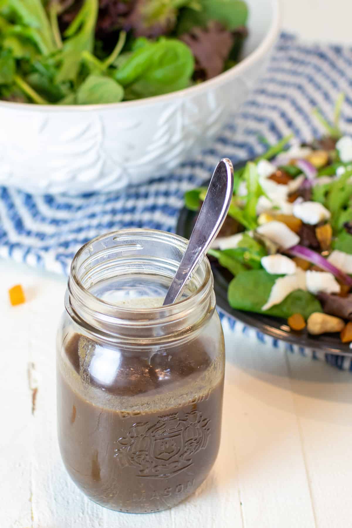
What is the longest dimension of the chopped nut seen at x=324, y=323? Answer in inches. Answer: 1 in
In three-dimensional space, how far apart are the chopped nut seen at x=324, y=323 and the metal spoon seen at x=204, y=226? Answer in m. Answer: 0.14 m
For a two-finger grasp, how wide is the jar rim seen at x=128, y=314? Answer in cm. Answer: 7 cm
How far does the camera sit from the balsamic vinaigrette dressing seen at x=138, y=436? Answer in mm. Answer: 441 mm
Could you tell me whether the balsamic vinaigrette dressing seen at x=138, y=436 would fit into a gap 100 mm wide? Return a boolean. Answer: true
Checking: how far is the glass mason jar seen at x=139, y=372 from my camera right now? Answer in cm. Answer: 43 cm
